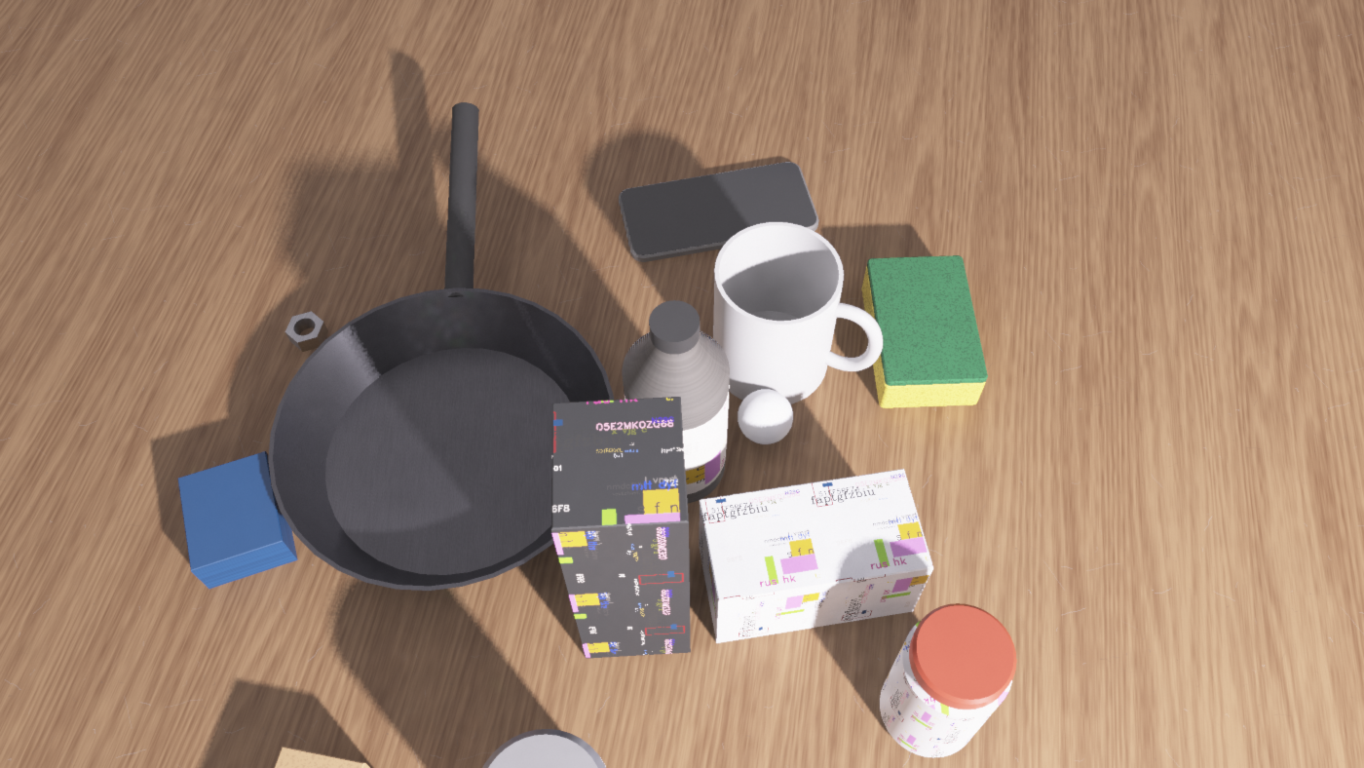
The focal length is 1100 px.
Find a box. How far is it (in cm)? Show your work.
Position in the image: (812, 555)
Edge pixels: (703, 572), (922, 536)
Size in pixels = sqrt((922 - 703)^2 + (572 - 536)^2) = 222 px
True size ≈ 13.8 cm
Depth = focal length * true size / size in pixels = 1100 * 13.8 / 222 = 68.4 cm
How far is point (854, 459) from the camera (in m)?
0.80
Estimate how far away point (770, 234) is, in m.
0.79
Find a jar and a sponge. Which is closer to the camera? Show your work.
Jar: pixel (947, 679), depth ≈ 59.7 cm
Sponge: pixel (925, 331), depth ≈ 81.3 cm
Depths: 59.7 < 81.3
Answer: jar
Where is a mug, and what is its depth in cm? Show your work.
Position in the image: (782, 289)
Edge pixels: (740, 231), (818, 386)
Size in pixels = sqrt((818 - 740)^2 + (386 - 231)^2) = 174 px
True size ≈ 12.9 cm
Depth = focal length * true size / size in pixels = 1100 * 12.9 / 174 = 81.6 cm
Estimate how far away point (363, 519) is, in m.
0.78
